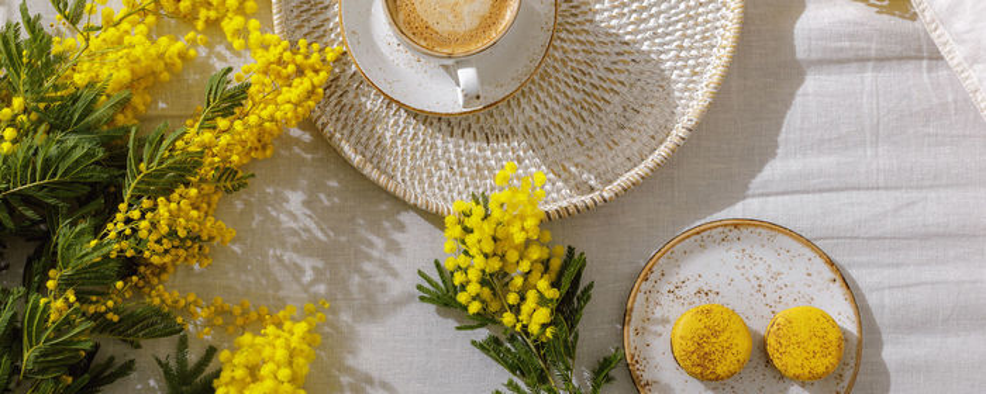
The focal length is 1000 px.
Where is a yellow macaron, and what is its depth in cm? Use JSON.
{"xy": [710, 342], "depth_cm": 56.2}
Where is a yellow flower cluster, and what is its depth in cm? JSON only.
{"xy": [226, 149], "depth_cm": 54.5}
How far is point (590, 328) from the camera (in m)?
0.590
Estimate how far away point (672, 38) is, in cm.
58.3
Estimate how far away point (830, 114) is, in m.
0.600
